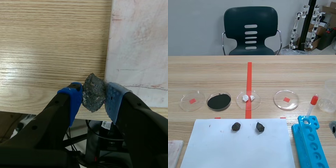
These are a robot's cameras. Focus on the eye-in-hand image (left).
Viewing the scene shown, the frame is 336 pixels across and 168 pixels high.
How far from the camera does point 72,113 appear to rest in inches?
4.74

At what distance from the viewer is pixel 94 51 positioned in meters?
0.111

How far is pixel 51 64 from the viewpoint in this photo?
11.9cm

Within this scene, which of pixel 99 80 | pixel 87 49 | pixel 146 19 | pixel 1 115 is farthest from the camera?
pixel 1 115

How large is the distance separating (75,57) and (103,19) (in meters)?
0.035

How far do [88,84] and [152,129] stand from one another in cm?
6.7

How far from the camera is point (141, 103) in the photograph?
0.329ft

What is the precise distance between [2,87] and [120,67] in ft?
0.369

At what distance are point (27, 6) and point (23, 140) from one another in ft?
0.300

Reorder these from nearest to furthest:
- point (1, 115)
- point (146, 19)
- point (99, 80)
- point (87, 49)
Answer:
point (146, 19)
point (87, 49)
point (99, 80)
point (1, 115)

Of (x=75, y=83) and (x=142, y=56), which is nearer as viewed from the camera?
(x=142, y=56)

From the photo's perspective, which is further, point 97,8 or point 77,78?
point 77,78

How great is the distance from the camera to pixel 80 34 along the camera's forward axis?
0.106 metres

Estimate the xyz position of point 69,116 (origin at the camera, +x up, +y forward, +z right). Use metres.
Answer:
(-0.028, 0.116, -0.012)

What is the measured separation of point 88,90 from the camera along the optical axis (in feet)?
0.430

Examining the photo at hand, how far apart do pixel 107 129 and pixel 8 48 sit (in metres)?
0.329

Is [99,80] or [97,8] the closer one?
[97,8]

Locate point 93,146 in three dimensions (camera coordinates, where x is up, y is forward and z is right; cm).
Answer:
(-18.5, 40.2, 2.7)

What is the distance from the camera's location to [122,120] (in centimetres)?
11.3

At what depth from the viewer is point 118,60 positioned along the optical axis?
10.2 centimetres

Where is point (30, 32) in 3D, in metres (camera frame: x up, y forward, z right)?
(0.040, 0.107, -0.042)

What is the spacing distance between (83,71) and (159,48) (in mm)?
59

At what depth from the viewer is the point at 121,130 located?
117mm
